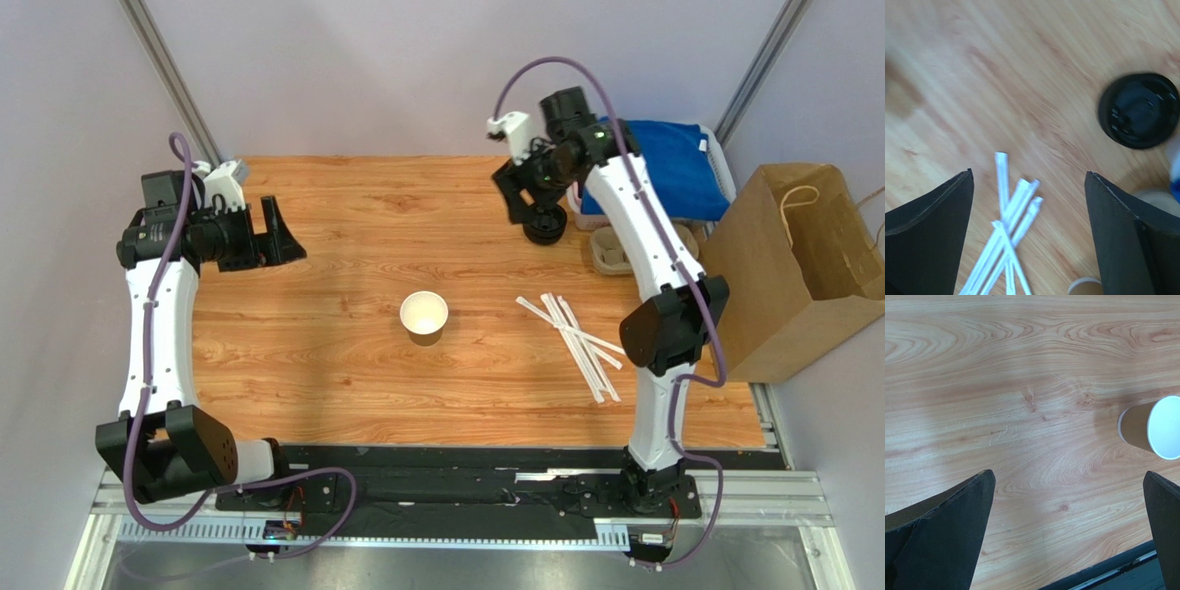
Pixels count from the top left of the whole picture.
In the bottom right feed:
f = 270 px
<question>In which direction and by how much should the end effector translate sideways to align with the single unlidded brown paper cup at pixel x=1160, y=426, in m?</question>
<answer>0.123 m to the right</answer>
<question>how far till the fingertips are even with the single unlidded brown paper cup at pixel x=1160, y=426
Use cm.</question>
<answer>17.4 cm</answer>
